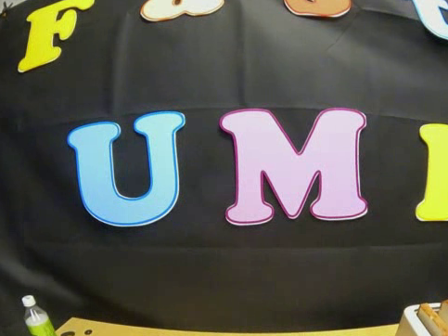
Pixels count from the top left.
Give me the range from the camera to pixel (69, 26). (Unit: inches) Approximately 31 inches.
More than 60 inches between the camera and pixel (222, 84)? No.
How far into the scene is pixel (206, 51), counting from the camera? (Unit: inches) Approximately 29 inches.
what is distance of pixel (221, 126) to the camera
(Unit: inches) Approximately 28 inches.
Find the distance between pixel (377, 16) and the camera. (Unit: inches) Approximately 27 inches.
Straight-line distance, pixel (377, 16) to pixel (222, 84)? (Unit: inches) Approximately 21 inches.
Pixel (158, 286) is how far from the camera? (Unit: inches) Approximately 29 inches.
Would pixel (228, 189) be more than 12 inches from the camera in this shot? Yes.
